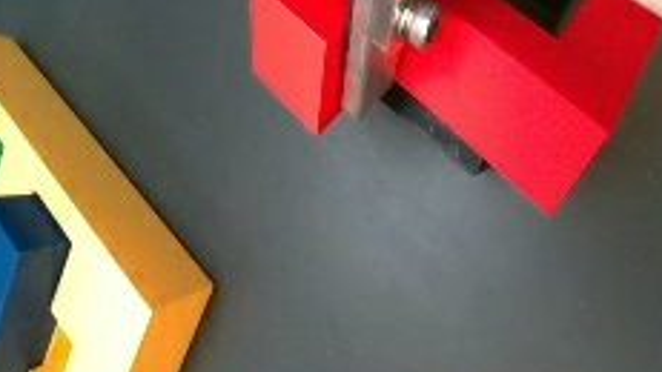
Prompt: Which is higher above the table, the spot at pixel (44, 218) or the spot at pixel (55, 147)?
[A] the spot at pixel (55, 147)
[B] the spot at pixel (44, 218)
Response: [B]

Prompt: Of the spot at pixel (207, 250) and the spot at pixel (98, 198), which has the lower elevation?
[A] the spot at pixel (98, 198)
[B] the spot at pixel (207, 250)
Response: [B]

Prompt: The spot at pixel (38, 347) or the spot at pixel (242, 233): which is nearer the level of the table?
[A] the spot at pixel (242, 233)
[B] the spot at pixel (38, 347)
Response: [A]

